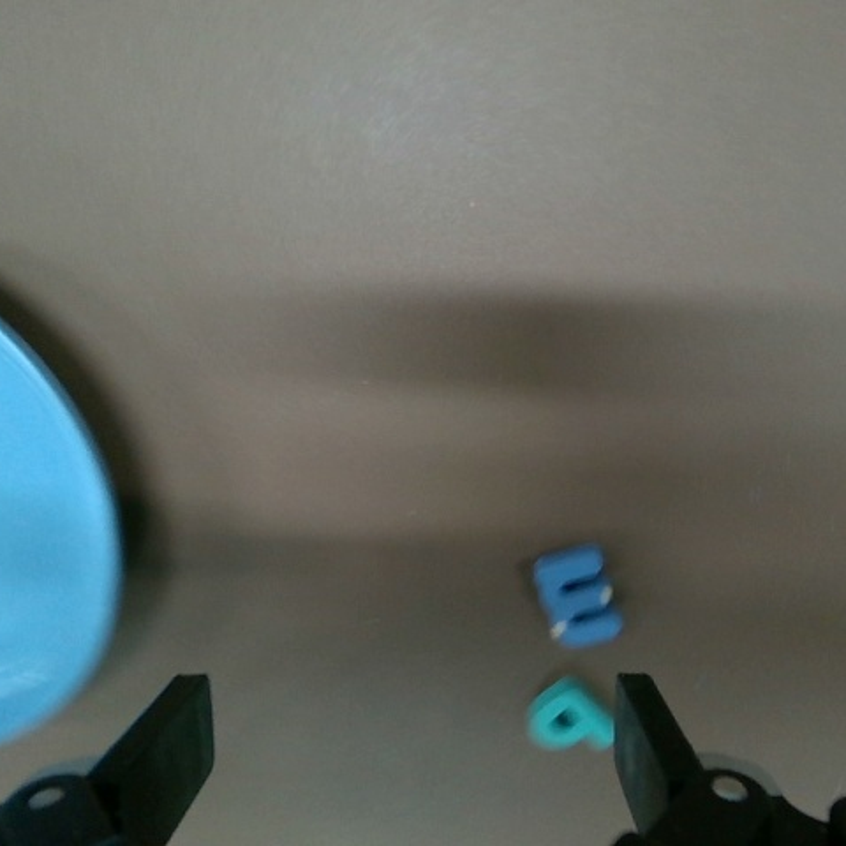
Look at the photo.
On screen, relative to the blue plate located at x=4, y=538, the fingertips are lower.
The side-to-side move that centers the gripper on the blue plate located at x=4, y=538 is 16 cm to the left.
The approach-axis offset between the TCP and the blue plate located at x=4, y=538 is 9 cm.
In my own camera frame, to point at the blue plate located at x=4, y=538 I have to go up.
